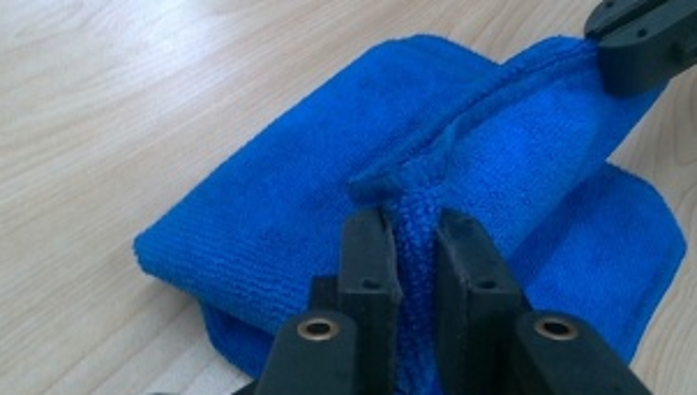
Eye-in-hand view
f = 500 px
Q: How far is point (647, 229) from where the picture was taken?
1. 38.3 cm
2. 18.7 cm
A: 2
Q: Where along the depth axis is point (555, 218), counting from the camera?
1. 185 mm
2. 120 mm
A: 1
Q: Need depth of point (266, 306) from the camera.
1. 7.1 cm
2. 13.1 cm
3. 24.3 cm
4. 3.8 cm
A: 2
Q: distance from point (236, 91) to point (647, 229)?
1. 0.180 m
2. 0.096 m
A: 1
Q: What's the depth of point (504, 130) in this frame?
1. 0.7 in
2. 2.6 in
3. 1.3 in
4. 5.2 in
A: 4
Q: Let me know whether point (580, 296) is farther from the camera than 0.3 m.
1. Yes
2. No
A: 2
